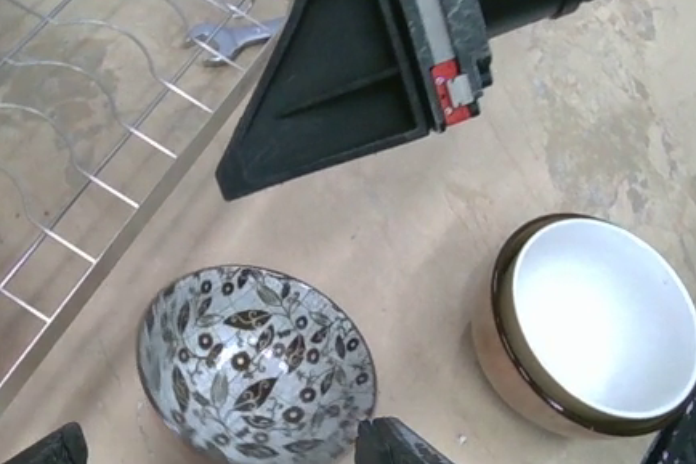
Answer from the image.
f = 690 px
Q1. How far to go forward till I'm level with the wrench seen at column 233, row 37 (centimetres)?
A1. 38.5

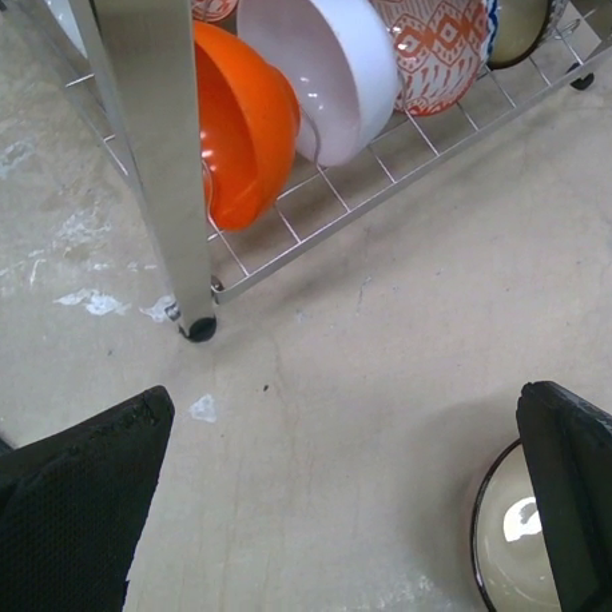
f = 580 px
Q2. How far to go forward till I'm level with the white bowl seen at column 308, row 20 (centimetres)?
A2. 22.3

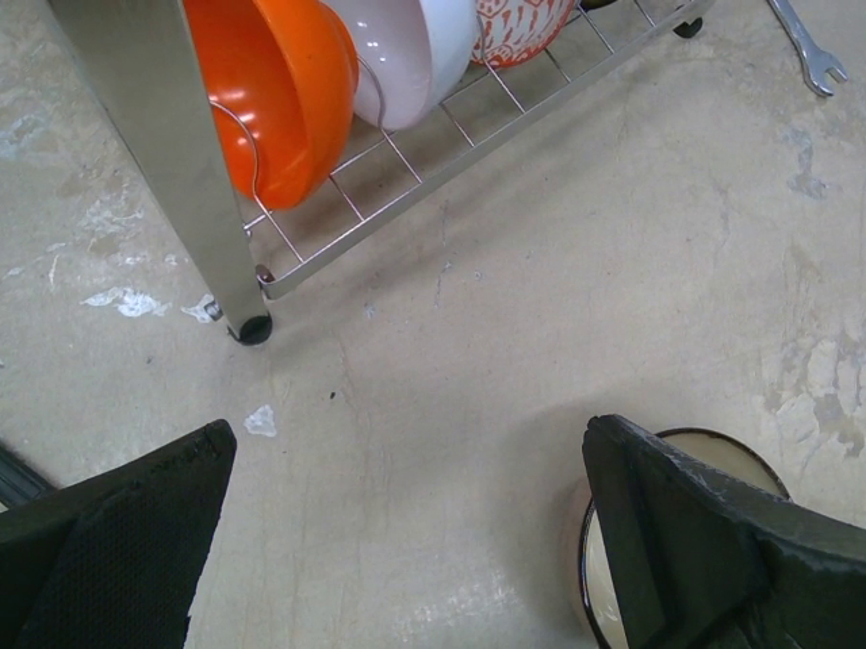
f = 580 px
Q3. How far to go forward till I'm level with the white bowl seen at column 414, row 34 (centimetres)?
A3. 17.6

